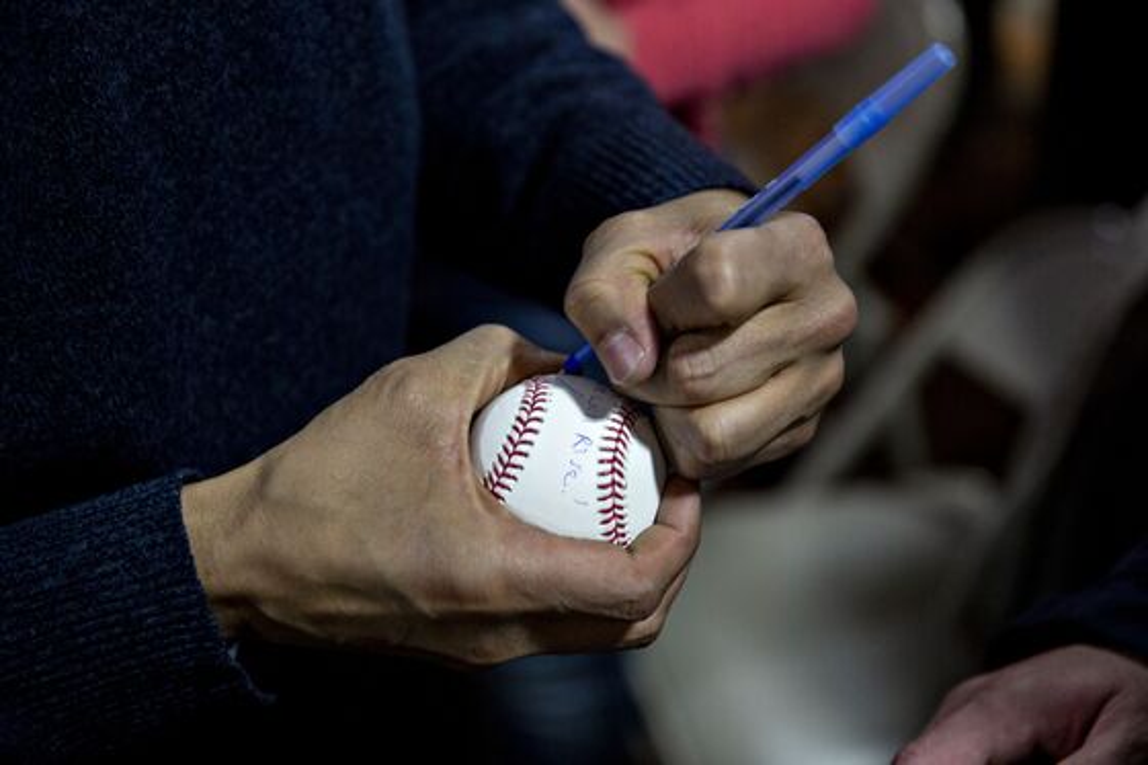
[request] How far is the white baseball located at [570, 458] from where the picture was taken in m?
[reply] 0.690
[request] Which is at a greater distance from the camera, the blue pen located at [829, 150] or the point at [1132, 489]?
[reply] point at [1132, 489]
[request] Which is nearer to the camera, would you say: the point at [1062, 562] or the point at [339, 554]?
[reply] point at [339, 554]
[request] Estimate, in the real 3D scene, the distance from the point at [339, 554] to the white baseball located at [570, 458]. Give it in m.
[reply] 0.090
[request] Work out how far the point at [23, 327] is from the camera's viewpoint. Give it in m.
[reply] 0.693
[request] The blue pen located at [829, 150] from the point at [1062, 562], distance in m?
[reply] 0.377
